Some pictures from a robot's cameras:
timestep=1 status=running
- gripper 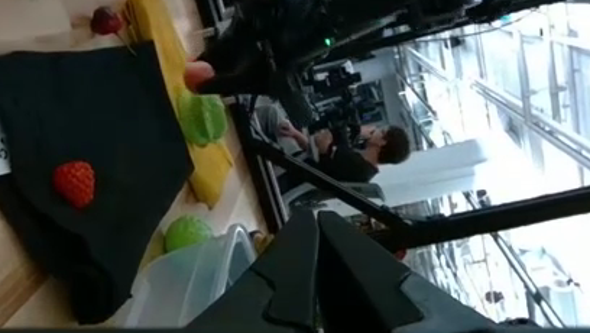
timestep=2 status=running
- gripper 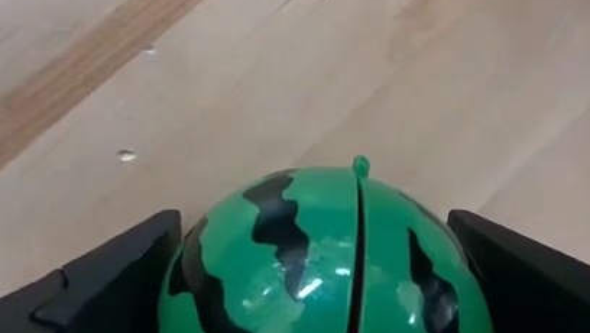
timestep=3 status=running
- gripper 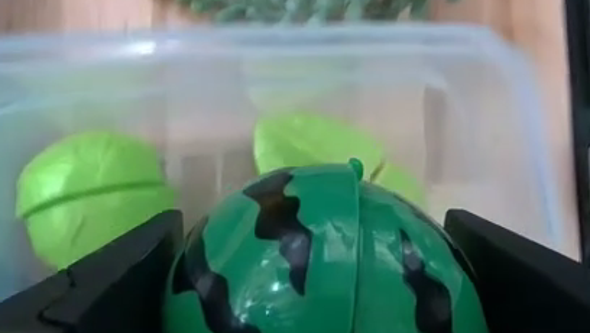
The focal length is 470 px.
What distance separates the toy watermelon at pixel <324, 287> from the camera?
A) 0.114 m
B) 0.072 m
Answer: B
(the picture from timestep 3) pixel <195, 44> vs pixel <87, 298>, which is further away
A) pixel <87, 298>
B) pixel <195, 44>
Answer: B
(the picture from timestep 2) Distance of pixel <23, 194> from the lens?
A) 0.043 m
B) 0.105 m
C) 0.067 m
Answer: B
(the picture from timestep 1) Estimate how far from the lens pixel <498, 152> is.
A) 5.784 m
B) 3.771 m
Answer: B
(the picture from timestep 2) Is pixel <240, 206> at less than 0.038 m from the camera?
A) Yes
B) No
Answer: B
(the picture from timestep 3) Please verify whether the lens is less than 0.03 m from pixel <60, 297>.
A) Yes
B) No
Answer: B
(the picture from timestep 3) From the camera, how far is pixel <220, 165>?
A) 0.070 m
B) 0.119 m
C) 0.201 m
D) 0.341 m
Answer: C
